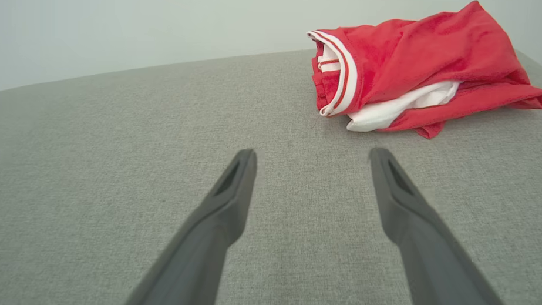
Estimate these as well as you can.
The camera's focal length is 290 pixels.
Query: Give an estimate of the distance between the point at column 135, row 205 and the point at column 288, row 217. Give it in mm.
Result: 131
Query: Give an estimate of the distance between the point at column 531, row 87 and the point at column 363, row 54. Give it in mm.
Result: 152
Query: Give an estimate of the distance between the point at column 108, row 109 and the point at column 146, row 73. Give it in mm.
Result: 105
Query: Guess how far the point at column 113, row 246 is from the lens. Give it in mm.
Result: 235
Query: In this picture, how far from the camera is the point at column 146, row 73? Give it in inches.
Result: 18.3
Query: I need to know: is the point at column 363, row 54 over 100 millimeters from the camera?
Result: Yep.
